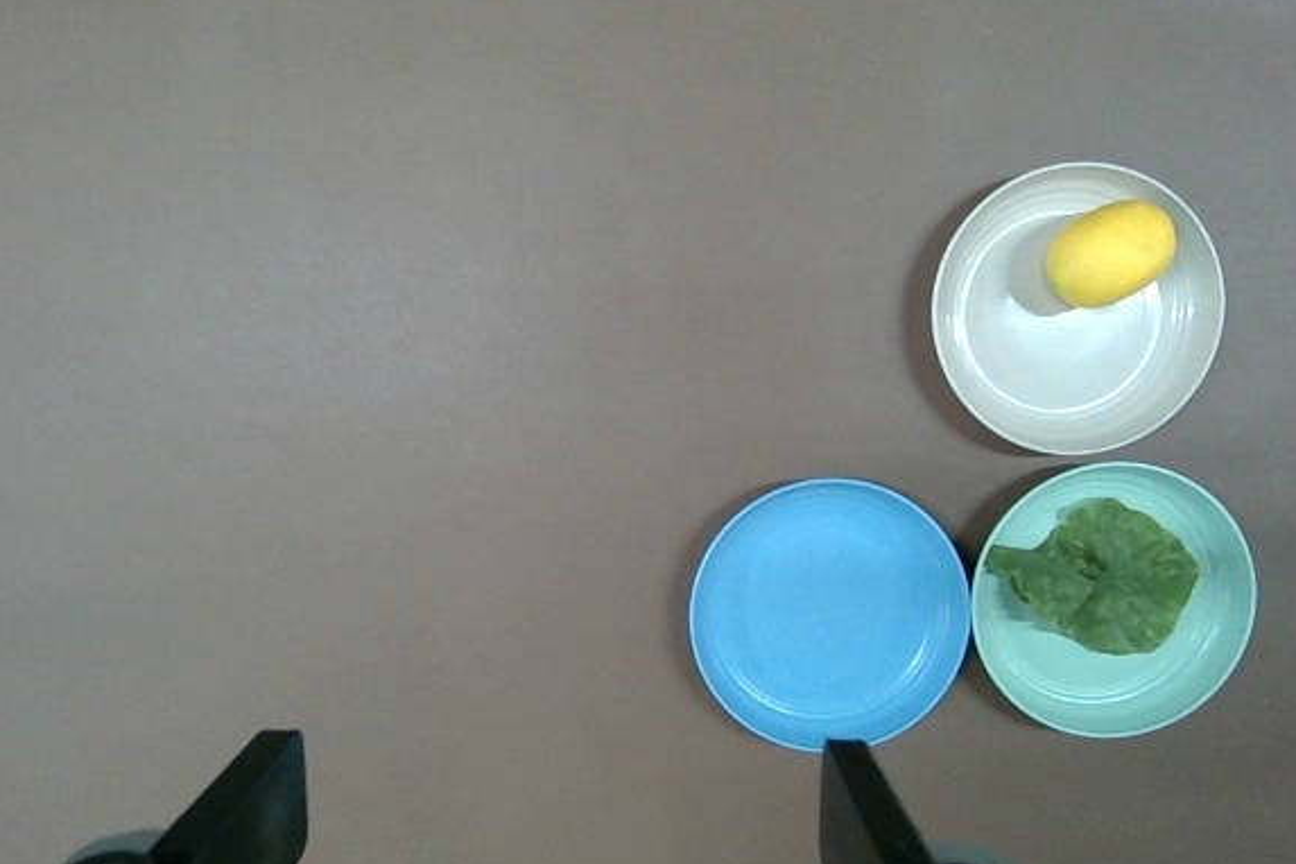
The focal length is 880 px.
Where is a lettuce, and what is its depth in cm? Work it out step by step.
Location: (1107, 577)
Edge pixels: (1054, 628), (1137, 512)
Span in pixels = sqrt((1137 - 1054)**2 + (628 - 512)**2) = 143 px
Actual span ~ 10.2 cm
Distance from the camera = focal length * actual span / span in pixels = 880 * 10.2 / 143 = 62.8 cm
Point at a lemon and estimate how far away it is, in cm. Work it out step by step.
Location: (1118, 247)
Edge pixels: (1090, 211), (1131, 292)
Span in pixels = sqrt((1131 - 1090)**2 + (292 - 211)**2) = 91 px
Actual span ~ 5.9 cm
Distance from the camera = focal length * actual span / span in pixels = 880 * 5.9 / 91 = 57.1 cm
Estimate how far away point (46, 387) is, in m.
0.65
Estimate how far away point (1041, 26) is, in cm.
60.4
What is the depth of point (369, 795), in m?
0.67
